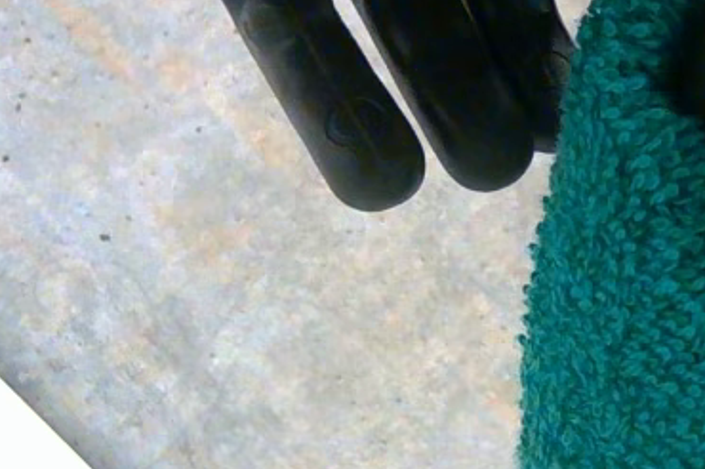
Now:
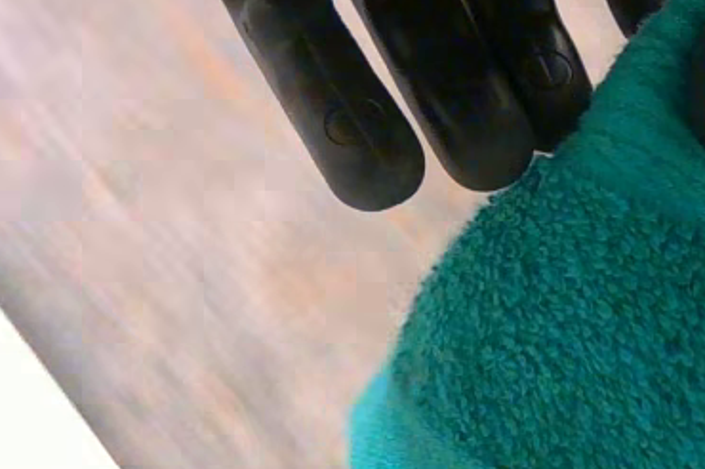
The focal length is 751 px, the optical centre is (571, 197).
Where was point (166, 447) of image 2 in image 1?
[96, 405]
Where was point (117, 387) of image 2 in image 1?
[40, 354]
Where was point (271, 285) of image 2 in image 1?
[178, 242]
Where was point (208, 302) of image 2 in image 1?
[119, 264]
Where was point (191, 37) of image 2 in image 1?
[68, 7]
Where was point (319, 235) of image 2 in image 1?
[219, 190]
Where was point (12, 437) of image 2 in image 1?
out of view
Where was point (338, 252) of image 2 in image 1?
[240, 205]
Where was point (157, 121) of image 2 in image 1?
[44, 93]
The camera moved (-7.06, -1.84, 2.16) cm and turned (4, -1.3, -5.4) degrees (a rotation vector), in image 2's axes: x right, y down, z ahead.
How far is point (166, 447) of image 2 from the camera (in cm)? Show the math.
Same point in image 1: (96, 405)
Lens distortion: small
Corrected for the turn = (96, 405) rotated by (-4, 1.3, 5.4) degrees = (90, 414)
Parallax in x = 90 - 166 = -76 px
Pixels from centre = 90 - 571 = -481 px
Depth = (focal length * move right - pixels from centre * move ahead) / parallax = (751 * (-7.06) - (-481) * 2.16) / (-76) = (-5302.06 - (-1038.96)) / (-76) = -4263.1 / (-76) = 56.1 cm
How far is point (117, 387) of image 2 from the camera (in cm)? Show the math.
Same point in image 1: (40, 354)
Lens distortion: too large to triangulate
Estimated depth ~ 55.0 cm
